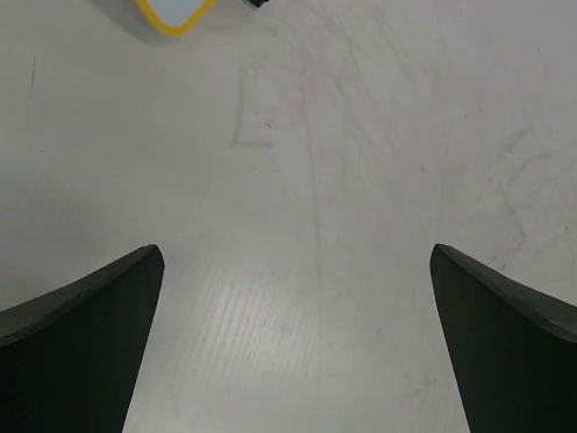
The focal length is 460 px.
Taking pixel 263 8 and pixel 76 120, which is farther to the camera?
pixel 263 8

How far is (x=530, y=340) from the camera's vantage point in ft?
0.28

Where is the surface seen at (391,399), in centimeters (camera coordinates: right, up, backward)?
(7.7, -13.7, -34.7)

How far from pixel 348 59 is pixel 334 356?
228 millimetres

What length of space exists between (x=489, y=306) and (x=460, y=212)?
304mm

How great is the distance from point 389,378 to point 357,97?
0.713 feet

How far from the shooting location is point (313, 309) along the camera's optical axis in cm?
33.0

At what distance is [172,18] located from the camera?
0.28 m

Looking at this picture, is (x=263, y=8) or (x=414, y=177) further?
(x=414, y=177)

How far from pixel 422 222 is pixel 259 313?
0.505 feet

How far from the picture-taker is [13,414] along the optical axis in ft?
0.25

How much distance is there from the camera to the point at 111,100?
29.1 cm

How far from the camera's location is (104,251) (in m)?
0.28

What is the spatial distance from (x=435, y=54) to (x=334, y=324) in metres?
0.25

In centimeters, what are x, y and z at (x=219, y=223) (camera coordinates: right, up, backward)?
(-4.6, -0.5, -31.0)

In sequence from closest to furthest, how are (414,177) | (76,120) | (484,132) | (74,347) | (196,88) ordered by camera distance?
(74,347) → (76,120) → (196,88) → (414,177) → (484,132)

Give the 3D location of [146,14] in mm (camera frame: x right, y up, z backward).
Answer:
(-87, 124, -279)

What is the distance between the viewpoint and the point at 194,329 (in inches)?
11.71

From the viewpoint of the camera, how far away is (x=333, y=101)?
353 mm

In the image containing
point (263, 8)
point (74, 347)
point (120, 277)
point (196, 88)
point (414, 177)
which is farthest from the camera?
point (414, 177)

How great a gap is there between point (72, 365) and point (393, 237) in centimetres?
29.5

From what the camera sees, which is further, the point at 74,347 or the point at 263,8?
the point at 263,8

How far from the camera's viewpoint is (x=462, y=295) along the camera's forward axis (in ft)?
0.40
